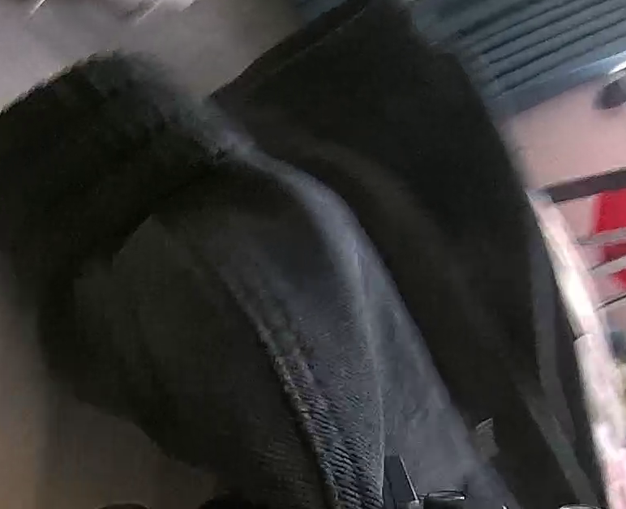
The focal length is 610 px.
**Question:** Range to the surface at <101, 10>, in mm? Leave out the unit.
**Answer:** 1292

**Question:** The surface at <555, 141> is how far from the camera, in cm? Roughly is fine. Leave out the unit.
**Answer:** 205

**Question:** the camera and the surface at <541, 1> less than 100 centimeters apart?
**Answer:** No.

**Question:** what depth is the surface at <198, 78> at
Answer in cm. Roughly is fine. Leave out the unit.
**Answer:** 152

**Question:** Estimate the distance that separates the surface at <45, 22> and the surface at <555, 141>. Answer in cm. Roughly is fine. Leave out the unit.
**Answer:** 170

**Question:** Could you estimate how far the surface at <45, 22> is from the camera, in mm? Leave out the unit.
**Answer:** 1132

